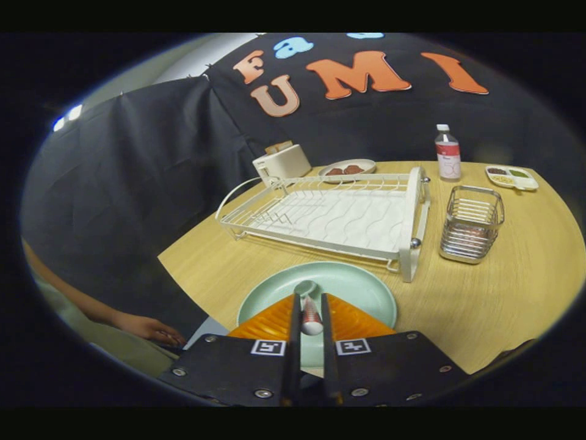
The surface at (224, 212) is at a depth of 78 centimeters.
From the camera's viewpoint, the closer of the surface at (209, 114) and the surface at (332, 171) is the surface at (332, 171).
Between the surface at (189, 139) and the surface at (312, 133), the lens is nearest to the surface at (312, 133).
